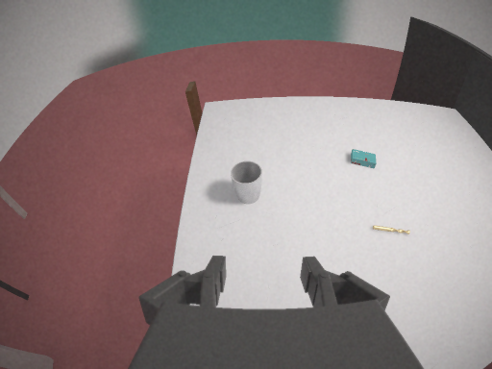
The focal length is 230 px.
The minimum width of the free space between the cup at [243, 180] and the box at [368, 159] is 0.187 metres.
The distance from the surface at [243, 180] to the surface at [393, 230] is 0.263 metres.
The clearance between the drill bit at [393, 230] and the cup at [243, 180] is 0.190 metres.
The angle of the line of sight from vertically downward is 40 deg.
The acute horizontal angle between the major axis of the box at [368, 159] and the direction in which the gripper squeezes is 17 deg.
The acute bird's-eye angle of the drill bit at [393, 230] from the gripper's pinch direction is 14 deg.
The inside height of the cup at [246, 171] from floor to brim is 0.054 metres.
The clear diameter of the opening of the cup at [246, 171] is 0.043 metres.
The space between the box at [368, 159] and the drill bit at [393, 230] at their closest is 0.132 metres.
